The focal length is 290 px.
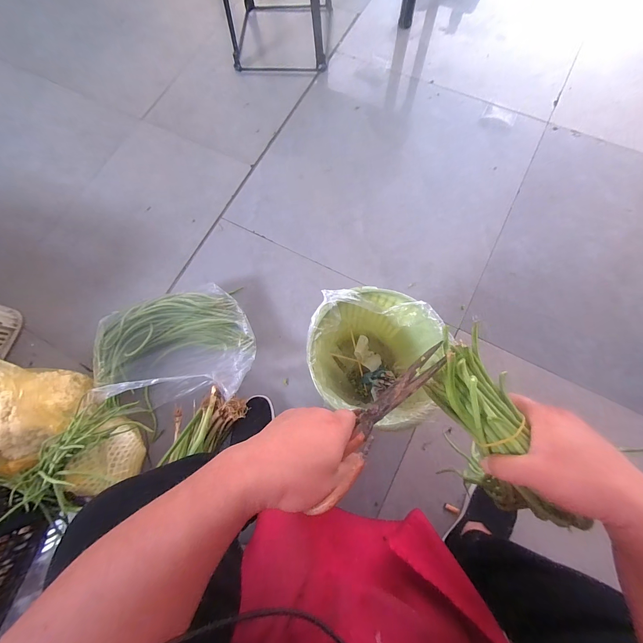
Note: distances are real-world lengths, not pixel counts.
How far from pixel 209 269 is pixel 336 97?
0.782 metres

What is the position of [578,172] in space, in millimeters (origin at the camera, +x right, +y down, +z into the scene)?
(790, -459, 900)

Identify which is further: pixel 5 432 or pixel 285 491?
pixel 5 432

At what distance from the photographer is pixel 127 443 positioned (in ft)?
2.174

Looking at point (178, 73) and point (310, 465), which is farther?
point (178, 73)

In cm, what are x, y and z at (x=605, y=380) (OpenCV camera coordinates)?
(71.7, 15.0, 73.8)

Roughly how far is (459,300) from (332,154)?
0.606 meters

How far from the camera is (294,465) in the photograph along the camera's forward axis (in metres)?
0.239

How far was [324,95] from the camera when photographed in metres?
1.048

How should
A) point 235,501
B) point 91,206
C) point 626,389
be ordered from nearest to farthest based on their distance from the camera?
point 235,501 < point 626,389 < point 91,206

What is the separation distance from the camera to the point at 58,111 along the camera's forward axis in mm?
1006

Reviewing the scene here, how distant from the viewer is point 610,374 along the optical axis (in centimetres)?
73.8

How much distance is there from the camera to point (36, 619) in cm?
19.2

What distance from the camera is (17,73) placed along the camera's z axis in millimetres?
1035

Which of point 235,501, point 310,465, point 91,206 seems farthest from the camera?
point 91,206

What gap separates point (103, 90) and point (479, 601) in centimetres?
168.8

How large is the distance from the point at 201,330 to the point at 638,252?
1.264m

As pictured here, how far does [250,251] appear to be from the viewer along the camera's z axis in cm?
86.0

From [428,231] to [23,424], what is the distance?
1.116 metres

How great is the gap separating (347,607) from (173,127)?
4.251ft

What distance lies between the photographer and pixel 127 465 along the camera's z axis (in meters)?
0.654

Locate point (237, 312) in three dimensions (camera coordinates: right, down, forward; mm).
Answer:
(-222, -23, 769)
